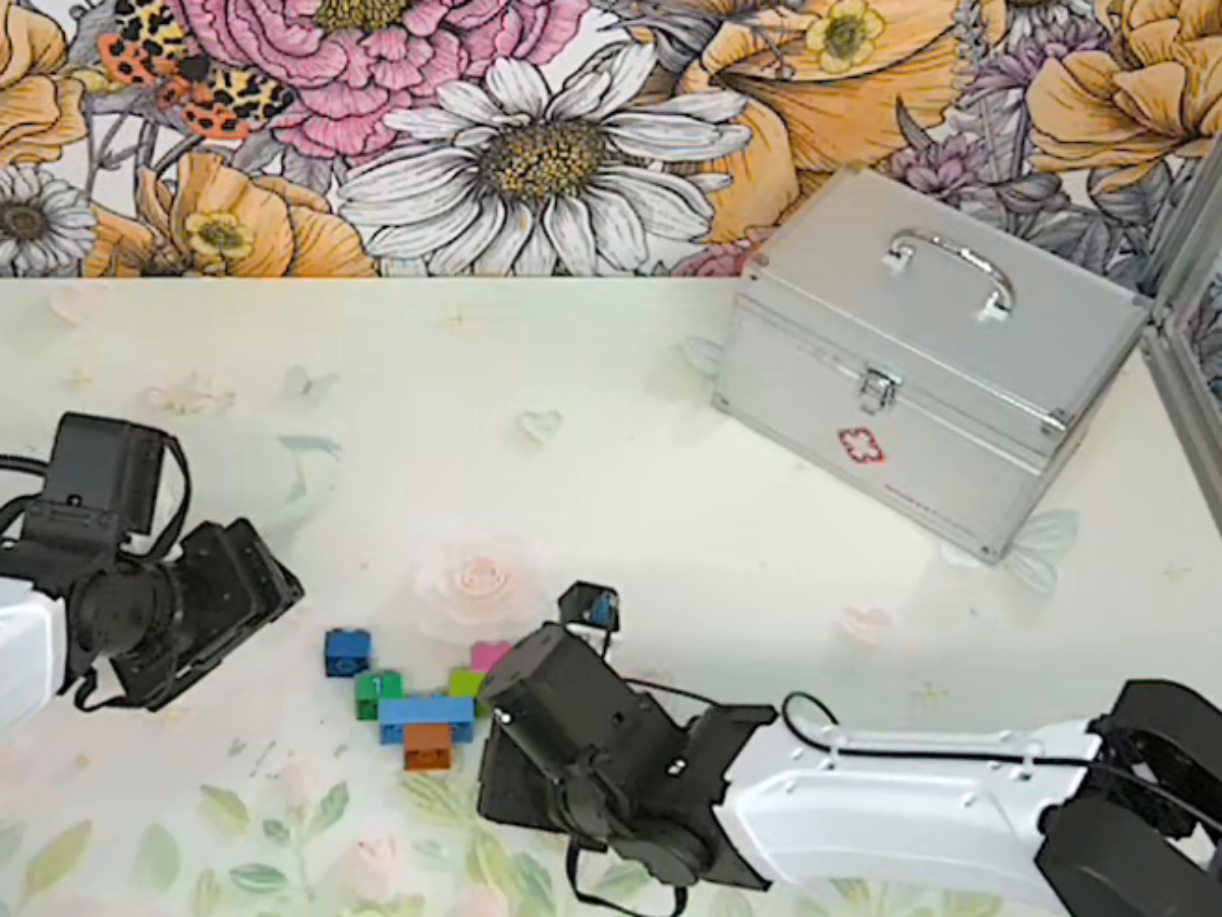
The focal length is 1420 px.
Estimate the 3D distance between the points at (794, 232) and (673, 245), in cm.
19.6
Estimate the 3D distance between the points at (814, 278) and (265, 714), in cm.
50.4
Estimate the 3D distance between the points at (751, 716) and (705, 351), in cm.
57.0
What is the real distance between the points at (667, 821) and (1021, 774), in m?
0.188
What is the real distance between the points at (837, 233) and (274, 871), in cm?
60.8
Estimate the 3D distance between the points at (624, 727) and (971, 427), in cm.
41.0
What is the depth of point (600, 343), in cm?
120.8
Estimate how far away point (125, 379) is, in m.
1.181
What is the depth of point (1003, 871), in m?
0.538
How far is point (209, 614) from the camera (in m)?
0.825
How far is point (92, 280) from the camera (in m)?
1.271
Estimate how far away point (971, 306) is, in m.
1.004
